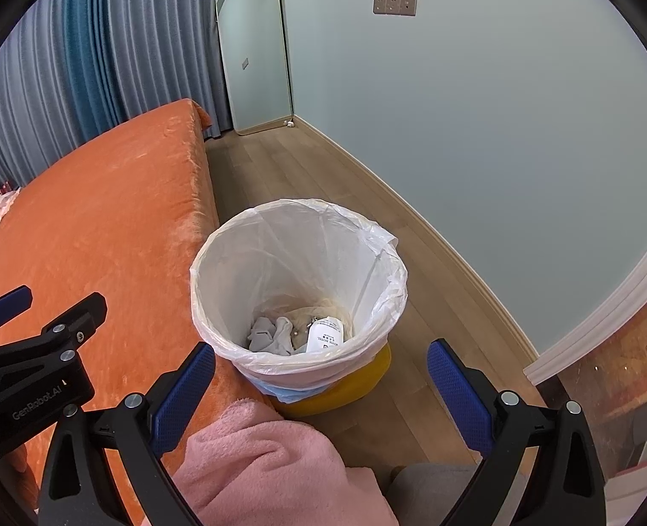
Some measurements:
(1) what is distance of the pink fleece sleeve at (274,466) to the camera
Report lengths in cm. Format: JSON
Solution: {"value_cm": 19.4}
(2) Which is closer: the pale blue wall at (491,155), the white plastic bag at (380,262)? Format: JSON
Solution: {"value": "white plastic bag"}
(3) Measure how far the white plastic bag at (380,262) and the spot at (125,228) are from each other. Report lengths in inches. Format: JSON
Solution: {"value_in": 18.1}
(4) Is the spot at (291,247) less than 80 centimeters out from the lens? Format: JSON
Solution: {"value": true}
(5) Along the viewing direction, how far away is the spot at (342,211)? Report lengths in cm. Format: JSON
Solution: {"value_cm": 36.9}
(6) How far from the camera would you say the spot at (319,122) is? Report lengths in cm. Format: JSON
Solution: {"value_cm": 157.2}
